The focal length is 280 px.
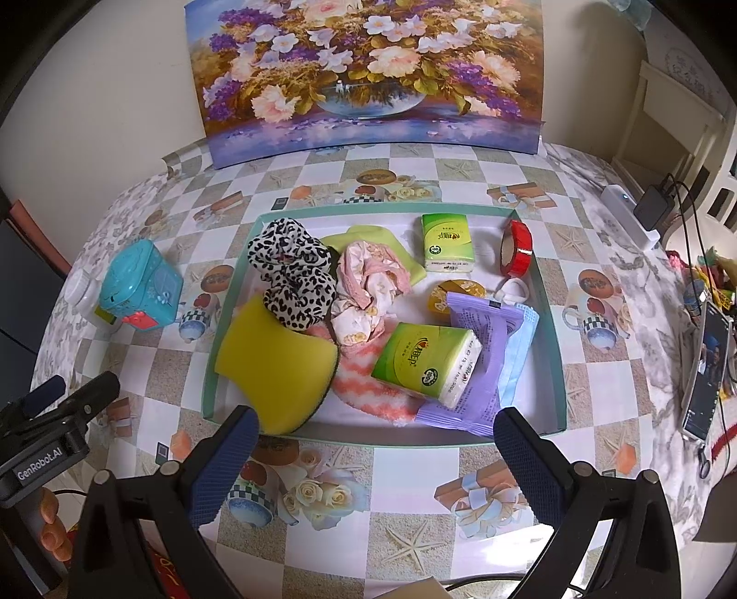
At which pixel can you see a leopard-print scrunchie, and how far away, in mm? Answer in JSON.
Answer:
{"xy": [293, 275], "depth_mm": 210}

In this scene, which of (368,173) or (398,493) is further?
(368,173)

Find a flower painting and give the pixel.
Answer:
(364, 74)

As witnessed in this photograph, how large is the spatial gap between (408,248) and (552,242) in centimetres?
17.9

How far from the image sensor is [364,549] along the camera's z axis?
170mm

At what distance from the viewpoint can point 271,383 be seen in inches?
7.20

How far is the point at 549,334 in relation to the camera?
208 millimetres

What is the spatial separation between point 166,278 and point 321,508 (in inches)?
11.69

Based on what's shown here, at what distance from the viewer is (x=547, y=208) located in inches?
11.96

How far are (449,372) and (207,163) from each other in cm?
61.9

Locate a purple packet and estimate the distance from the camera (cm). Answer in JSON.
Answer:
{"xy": [489, 350], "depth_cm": 16.8}

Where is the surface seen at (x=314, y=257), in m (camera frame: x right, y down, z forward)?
(-0.046, -0.052, 0.212)

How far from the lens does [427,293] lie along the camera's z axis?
0.26 metres

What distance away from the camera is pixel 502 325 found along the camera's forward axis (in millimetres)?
175

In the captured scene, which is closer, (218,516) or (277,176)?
(218,516)

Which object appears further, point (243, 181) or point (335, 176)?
point (243, 181)

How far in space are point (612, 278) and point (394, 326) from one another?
11.11 inches

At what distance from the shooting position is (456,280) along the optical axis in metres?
0.25

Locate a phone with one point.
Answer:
[704, 369]

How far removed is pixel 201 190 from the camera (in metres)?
0.41

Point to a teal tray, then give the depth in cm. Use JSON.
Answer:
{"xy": [548, 323], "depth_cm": 21.1}

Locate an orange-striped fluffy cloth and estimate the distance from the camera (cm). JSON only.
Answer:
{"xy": [368, 387], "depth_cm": 19.8}

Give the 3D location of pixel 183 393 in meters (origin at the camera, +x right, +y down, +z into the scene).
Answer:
(-0.198, 0.072, 0.241)
